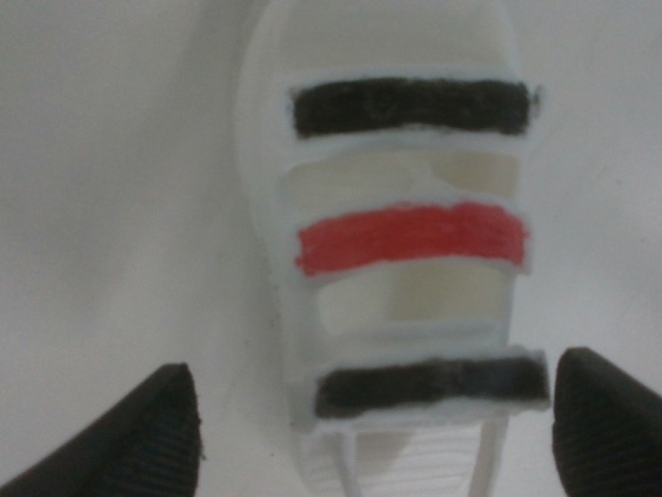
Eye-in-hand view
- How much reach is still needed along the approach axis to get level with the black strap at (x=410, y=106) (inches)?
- 0.2 in.
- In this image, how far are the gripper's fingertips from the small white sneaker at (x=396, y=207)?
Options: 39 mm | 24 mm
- 39 mm
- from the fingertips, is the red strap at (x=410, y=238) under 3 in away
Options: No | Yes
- Yes
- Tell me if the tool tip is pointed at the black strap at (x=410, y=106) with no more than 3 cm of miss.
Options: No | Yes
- No
